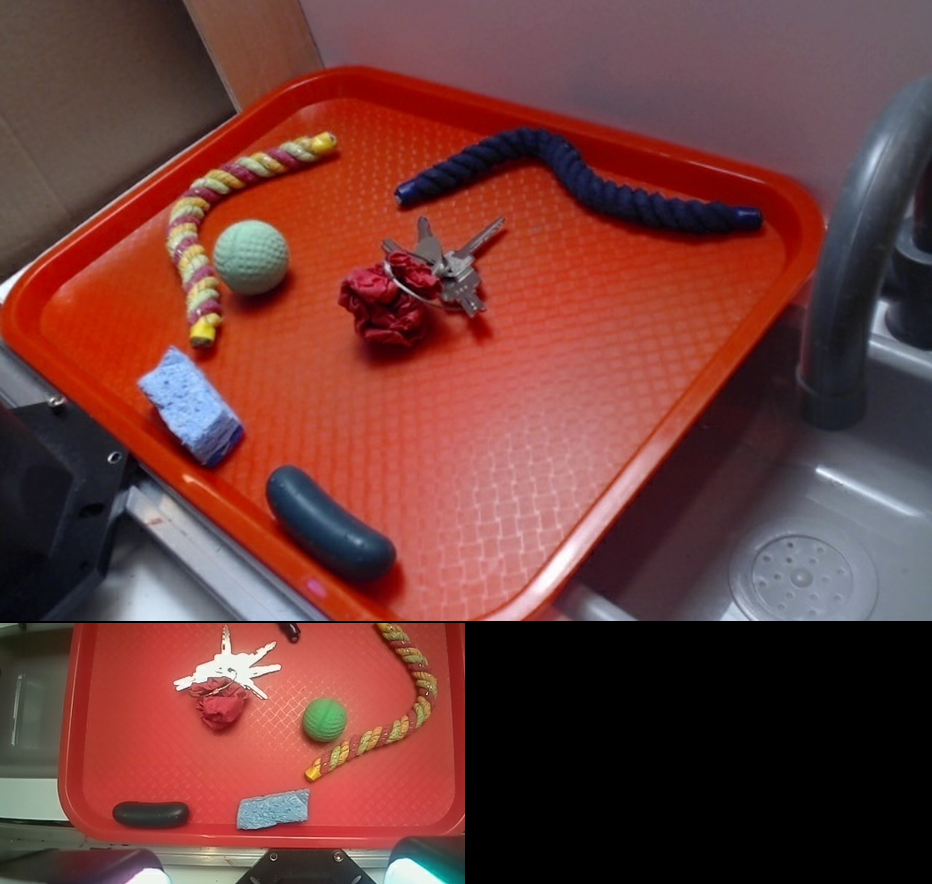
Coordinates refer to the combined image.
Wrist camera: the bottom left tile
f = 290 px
The width of the pickle seen at (150, 814) is 2.3 centimetres.
Measured along its longest side, the pickle seen at (150, 814) is about 7.0 centimetres.
The depth of the pickle seen at (150, 814) is 26.4 centimetres.
